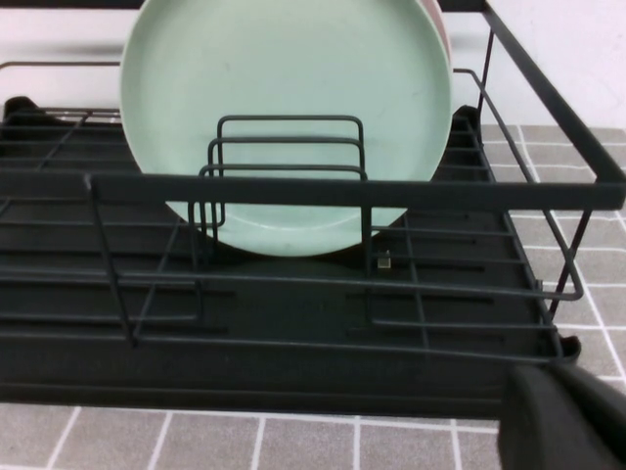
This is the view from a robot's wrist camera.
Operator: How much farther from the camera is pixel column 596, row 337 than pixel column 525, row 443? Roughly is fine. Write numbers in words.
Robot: eleven inches
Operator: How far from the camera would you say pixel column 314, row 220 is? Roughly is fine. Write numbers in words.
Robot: fifteen inches
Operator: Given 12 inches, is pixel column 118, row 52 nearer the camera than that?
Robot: no
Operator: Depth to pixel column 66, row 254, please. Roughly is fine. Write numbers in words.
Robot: sixteen inches
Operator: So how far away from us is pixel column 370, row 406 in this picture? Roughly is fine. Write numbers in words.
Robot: twelve inches
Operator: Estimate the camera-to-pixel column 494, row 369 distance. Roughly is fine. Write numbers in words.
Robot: thirteen inches
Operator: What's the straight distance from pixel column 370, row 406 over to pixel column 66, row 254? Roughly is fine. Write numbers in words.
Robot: nine inches
